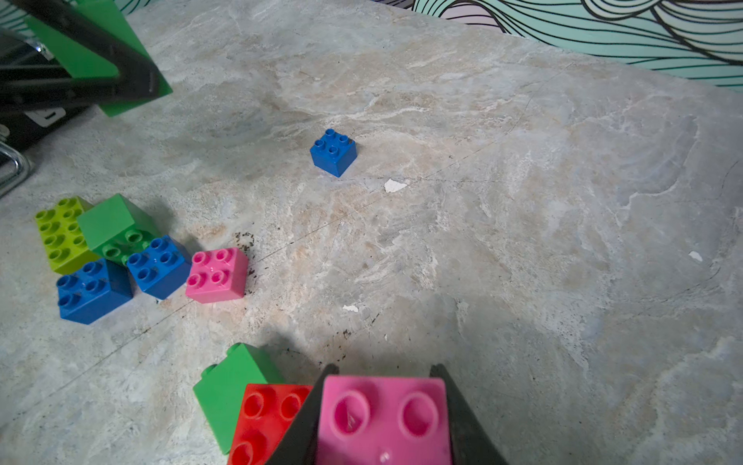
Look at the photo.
**If this image were mirrored left-to-right, would the pink square brick at (383, 417) then be to the right or left of the green brick at (246, 367)?
1) left
2) right**
1

**Would the blue brick at (334, 150) need a longer hook than the green brick at (246, 367) to pull it in to the camera?
1) no
2) yes**
2

**Suppose you list the objects from nearest to farthest relative to the camera. Is the green brick at (246, 367) listed earlier than the pink square brick at (383, 417)?
1) no
2) yes**
1

